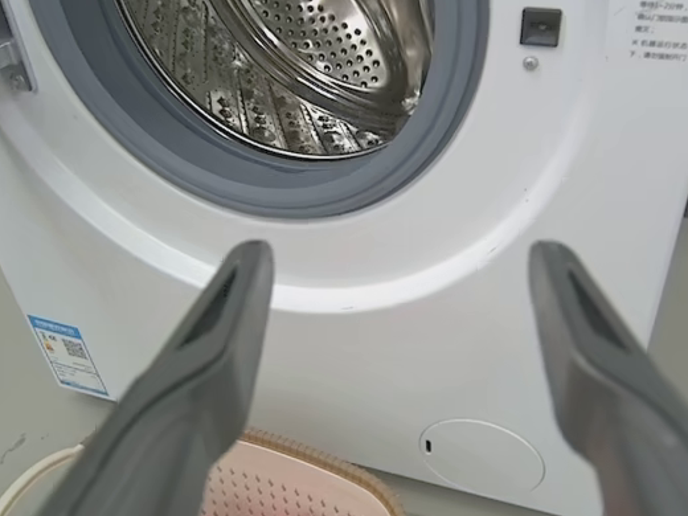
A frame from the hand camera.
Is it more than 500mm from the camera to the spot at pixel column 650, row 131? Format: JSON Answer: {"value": false}
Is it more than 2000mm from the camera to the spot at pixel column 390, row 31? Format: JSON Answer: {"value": false}
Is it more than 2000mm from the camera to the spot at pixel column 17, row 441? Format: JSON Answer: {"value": false}
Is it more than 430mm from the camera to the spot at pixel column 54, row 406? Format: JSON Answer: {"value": true}
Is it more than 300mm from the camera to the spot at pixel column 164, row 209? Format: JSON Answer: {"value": true}
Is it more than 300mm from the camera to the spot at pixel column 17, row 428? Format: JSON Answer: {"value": true}
